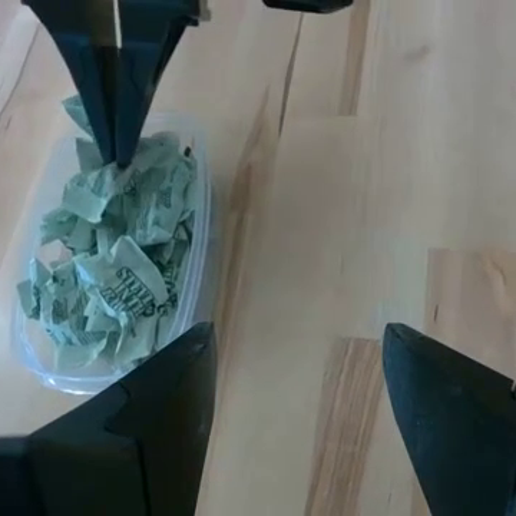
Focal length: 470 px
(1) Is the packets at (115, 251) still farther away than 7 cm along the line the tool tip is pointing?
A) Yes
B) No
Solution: A) Yes
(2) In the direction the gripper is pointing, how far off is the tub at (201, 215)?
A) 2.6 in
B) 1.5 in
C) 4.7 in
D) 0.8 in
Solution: C) 4.7 in
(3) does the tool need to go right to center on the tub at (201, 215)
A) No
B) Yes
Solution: A) No
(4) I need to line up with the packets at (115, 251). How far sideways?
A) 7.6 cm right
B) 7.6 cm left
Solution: B) 7.6 cm left
